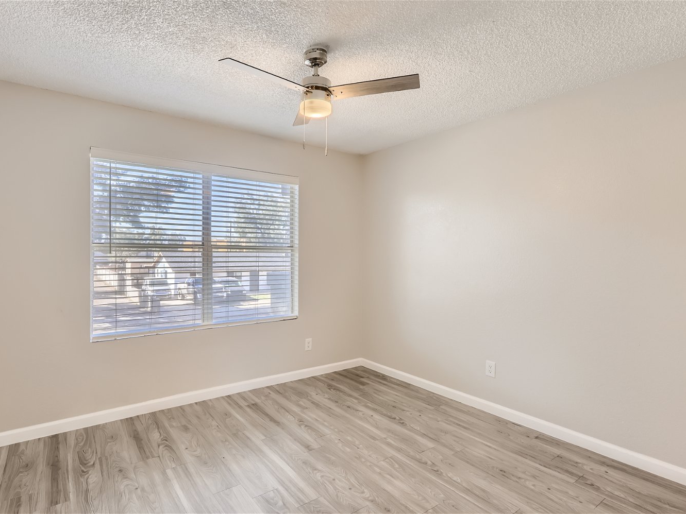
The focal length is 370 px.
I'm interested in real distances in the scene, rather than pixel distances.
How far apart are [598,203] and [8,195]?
392cm

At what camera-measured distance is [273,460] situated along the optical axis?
2316 mm

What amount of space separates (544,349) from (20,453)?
362 centimetres

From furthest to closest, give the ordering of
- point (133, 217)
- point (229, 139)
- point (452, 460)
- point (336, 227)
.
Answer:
point (336, 227), point (229, 139), point (133, 217), point (452, 460)

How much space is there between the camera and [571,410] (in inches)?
104

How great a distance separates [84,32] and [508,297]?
325cm

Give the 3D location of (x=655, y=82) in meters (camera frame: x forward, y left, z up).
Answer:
(2.29, -1.86, 1.04)

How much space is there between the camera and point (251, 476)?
215 cm

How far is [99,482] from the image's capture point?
203cm

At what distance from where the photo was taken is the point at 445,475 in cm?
221

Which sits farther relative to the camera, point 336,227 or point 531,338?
point 336,227

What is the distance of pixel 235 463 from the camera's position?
2257 millimetres

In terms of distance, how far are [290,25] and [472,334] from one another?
269cm

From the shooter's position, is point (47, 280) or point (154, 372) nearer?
point (47, 280)

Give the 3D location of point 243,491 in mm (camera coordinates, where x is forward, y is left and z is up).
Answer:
(2008, 549, -1281)

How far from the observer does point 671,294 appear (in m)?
2.24

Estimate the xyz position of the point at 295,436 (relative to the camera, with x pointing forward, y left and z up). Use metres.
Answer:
(2.62, 0.34, -1.27)

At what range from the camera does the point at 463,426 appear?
2.84m

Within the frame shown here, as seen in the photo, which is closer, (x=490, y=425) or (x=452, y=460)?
(x=452, y=460)

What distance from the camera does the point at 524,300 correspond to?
2909 mm

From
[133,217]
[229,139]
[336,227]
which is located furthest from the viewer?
[336,227]

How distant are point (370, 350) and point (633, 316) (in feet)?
8.33

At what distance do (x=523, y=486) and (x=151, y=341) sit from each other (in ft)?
9.06
